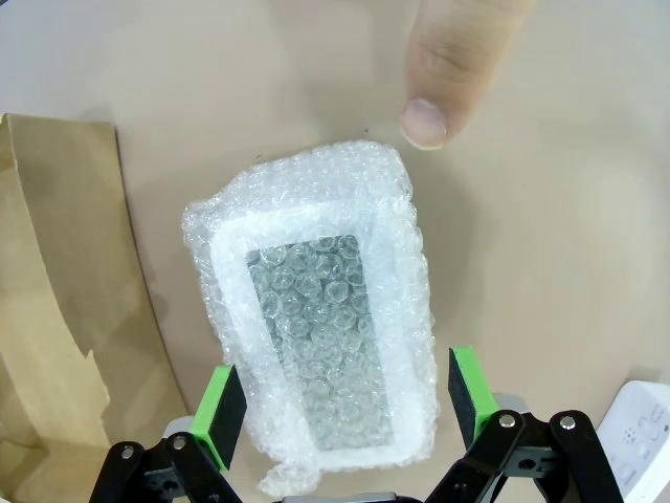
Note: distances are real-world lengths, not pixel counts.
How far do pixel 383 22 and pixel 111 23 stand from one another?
16.3 centimetres

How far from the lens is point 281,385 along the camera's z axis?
149mm

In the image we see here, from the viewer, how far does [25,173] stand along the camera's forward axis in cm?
11.1

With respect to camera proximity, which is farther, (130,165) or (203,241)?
(130,165)

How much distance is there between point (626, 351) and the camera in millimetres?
214

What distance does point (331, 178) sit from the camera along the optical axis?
12.6 centimetres

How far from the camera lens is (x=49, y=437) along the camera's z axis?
236 millimetres

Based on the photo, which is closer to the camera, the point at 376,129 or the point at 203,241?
the point at 203,241

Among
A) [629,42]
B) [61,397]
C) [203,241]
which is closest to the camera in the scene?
[203,241]

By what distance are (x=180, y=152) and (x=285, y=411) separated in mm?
143

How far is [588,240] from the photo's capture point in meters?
0.196

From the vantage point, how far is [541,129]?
0.183m

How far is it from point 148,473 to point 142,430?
104 mm

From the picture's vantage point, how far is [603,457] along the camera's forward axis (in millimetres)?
71

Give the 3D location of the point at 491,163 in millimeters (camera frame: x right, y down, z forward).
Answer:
(81, -50, 188)

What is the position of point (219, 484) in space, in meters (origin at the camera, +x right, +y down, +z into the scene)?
(-0.030, 0.056, 0.080)

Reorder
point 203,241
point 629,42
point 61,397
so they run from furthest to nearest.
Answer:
1. point 61,397
2. point 629,42
3. point 203,241

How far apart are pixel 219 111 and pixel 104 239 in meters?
0.089

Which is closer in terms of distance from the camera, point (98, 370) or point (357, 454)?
point (98, 370)

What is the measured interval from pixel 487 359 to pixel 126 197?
236mm

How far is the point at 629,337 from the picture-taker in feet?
0.692

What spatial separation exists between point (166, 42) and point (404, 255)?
0.175 meters

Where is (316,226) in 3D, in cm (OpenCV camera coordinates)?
(-0.7, -1.0, 12.5)
